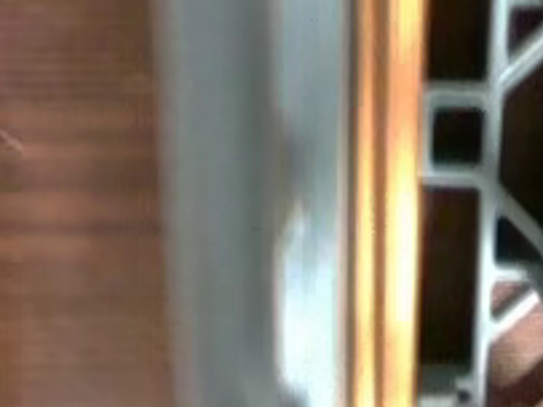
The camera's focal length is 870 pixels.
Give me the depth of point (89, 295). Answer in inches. Around 8.1 in.
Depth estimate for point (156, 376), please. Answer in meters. Around 0.209 m.
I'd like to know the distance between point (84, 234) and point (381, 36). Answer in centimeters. Around 8.5 cm.
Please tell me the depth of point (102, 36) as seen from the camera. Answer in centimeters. Around 19.2 cm.
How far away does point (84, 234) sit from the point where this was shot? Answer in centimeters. Around 20.3 cm.
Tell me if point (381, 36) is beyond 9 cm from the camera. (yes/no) Yes.
